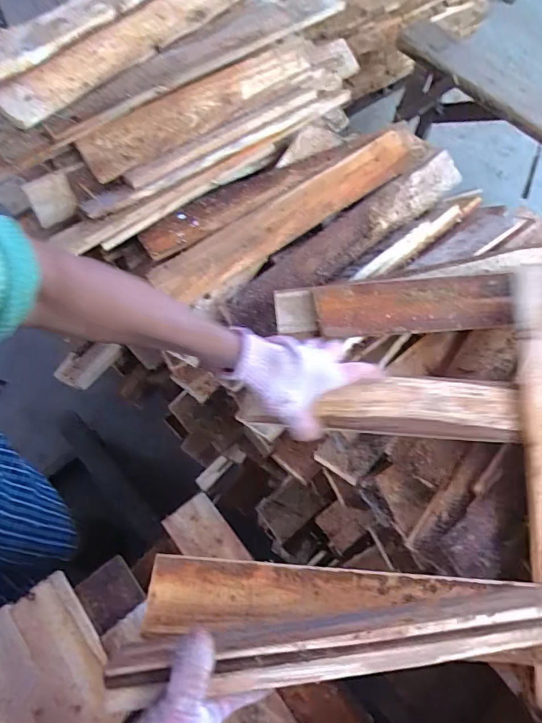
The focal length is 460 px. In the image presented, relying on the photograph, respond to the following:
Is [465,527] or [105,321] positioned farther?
[465,527]

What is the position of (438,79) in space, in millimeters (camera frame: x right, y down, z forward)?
(511, -861, 1400)

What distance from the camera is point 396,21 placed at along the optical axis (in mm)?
1593

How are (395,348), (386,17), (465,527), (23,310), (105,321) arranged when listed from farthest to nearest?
(386,17) > (395,348) > (465,527) > (105,321) > (23,310)

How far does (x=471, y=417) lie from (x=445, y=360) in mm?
124

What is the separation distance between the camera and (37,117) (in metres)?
0.682

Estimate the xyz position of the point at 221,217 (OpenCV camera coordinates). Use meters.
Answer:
(-0.082, -0.239, 0.760)

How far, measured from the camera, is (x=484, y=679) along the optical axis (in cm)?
65.8

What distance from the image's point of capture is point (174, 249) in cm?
73.6

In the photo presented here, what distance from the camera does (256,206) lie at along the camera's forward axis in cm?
76.0

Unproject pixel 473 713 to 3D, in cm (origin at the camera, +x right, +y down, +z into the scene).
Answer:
(28.6, 49.6, 64.6)

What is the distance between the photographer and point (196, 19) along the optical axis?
82.2 cm

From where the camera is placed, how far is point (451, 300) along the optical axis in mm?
614

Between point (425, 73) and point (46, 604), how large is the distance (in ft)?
5.662

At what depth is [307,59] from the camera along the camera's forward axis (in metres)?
0.834

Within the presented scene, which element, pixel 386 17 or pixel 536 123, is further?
pixel 386 17

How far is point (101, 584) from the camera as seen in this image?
632mm

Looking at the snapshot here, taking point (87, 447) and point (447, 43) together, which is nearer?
point (87, 447)

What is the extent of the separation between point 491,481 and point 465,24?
6.589 ft

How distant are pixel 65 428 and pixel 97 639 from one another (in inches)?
30.35

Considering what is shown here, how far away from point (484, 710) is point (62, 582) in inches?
24.06

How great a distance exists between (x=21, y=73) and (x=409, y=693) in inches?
43.13

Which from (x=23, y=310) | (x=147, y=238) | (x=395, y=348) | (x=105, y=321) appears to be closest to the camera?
(x=23, y=310)
